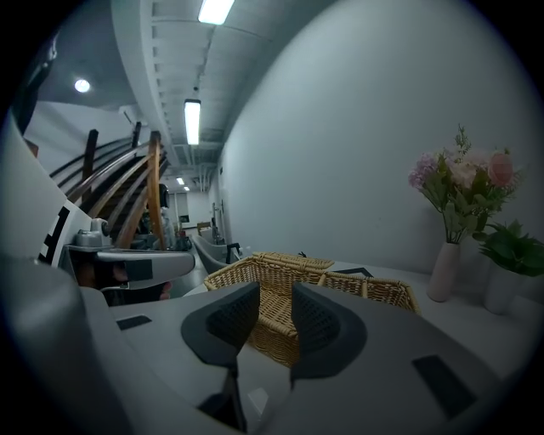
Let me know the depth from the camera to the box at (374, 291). About 17.1 cm
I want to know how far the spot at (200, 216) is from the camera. About 413.4 cm
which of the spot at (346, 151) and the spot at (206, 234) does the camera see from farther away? The spot at (206, 234)
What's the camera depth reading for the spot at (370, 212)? About 38.6 cm
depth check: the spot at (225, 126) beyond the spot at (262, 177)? Yep
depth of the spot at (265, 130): About 90.6 cm
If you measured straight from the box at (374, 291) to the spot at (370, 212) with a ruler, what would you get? About 30.5 cm
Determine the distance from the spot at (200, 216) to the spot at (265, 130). About 413.6 cm
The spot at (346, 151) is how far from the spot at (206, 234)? About 424.7 cm
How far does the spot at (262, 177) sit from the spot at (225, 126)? About 211.4 cm
